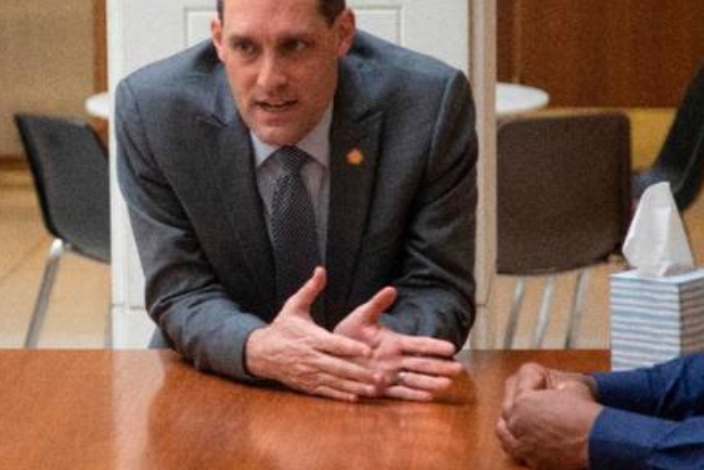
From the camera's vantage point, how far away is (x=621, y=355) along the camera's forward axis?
131 inches

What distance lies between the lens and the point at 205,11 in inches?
191

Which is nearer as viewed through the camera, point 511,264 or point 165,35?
point 165,35

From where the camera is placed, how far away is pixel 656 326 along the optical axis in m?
3.29

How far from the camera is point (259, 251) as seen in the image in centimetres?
379

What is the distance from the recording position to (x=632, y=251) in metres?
3.26

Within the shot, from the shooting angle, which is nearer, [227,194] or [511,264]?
[227,194]

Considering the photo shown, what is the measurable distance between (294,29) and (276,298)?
0.48 metres

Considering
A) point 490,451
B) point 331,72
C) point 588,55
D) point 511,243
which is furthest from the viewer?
point 588,55

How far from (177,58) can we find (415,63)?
1.40 feet

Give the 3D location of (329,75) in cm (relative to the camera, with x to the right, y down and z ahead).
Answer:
(-4, -27, 374)

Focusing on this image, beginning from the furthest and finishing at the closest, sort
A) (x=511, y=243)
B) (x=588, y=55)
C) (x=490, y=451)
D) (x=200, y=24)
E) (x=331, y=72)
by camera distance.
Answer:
(x=588, y=55) > (x=511, y=243) > (x=200, y=24) > (x=331, y=72) > (x=490, y=451)

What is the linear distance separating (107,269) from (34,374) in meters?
5.36

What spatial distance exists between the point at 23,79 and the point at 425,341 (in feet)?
24.6

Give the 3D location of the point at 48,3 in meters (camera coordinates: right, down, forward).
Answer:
(-1.46, -1.11, 10.50)

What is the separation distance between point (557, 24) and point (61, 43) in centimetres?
238

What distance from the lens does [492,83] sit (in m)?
5.12

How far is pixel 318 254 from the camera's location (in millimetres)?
3806

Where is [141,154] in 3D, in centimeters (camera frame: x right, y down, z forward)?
(-37, -14, 383)

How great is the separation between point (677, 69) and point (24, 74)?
10.2 feet

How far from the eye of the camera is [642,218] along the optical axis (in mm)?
3240

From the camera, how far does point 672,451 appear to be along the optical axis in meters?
2.77

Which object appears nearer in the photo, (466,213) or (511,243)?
(466,213)
